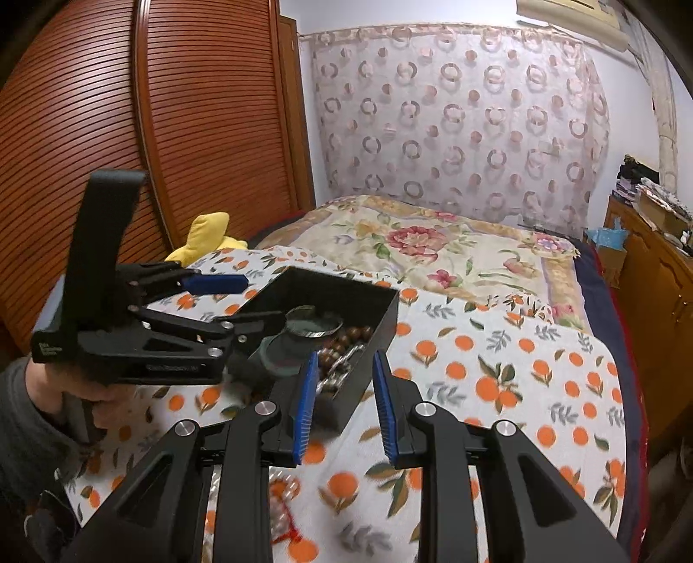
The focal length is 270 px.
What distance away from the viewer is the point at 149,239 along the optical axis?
2.389ft

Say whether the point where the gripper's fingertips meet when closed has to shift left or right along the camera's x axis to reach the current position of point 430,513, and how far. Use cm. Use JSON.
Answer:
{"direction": "right", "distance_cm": 1.8}

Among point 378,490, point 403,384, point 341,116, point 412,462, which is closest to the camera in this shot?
point 412,462

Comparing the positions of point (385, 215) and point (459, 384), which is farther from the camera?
point (385, 215)

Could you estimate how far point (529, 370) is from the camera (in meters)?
0.21

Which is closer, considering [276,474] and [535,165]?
[276,474]

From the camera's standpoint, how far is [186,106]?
64.7 cm

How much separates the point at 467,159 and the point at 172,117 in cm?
182.4

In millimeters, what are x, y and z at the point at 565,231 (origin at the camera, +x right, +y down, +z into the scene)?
(1644, -456, 1449)

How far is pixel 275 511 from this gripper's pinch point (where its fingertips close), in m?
0.13

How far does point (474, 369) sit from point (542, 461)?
19.6cm

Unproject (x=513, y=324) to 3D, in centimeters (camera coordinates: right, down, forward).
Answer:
(19.7, 3.7, 26.7)

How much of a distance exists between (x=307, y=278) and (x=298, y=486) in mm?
206

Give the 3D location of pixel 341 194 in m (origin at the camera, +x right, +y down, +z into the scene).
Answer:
(-0.034, -0.878, 2.285)

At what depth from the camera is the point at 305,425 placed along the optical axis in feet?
0.26

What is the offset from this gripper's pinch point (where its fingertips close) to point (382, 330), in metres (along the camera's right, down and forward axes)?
(0.030, -0.004, 0.091)

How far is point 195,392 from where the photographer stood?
0.23m

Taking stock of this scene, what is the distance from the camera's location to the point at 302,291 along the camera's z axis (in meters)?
0.30

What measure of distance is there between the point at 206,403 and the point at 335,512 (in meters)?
0.16

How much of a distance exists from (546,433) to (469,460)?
0.590 feet

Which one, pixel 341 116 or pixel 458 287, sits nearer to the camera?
pixel 458 287

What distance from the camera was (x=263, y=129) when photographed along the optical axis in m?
1.01

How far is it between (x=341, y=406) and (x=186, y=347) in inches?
4.34

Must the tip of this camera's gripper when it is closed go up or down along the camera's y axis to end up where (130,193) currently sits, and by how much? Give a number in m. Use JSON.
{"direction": "up", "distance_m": 0.080}

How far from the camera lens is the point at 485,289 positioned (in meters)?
0.77

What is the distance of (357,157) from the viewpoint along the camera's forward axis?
2018 millimetres

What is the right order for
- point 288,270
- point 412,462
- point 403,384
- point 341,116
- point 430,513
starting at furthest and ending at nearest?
1. point 341,116
2. point 288,270
3. point 403,384
4. point 412,462
5. point 430,513
